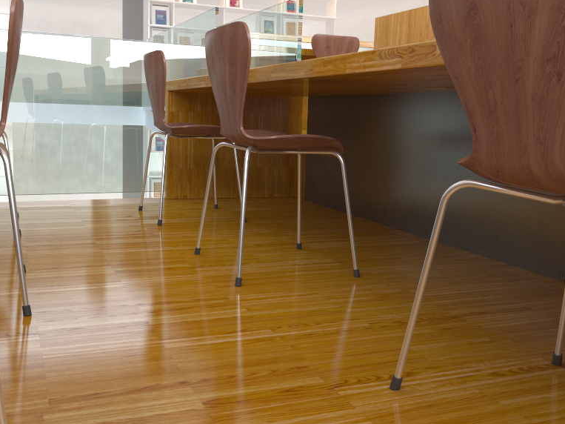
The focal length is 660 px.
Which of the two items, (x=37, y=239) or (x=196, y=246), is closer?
(x=196, y=246)

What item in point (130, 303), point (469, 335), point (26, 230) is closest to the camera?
point (469, 335)

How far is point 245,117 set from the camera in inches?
138

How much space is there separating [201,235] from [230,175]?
145 centimetres

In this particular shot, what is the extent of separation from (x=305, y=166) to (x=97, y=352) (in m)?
2.49

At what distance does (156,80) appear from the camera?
8.71 ft

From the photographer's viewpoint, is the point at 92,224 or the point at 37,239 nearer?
the point at 37,239

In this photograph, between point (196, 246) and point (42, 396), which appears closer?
point (42, 396)

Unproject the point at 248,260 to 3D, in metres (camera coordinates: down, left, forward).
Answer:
(0.15, 0.11, 2.06)

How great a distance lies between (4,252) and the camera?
81.0 inches

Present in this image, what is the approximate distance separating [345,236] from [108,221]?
970mm

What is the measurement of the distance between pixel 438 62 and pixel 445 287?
753mm

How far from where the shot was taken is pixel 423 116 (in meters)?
2.53

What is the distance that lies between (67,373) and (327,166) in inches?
90.6

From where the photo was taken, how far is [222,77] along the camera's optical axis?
6.06 ft

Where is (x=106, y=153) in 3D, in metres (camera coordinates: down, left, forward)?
(-0.29, 0.88, 3.29)

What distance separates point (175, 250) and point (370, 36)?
10131mm

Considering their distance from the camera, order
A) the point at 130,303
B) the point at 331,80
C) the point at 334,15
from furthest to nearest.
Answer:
1. the point at 334,15
2. the point at 331,80
3. the point at 130,303

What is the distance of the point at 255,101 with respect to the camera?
3.52 m

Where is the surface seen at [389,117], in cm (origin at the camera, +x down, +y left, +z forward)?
(-40, -45, 276)

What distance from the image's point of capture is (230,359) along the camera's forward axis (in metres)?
1.23

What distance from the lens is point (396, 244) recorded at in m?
2.39

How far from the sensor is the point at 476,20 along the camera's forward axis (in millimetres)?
903
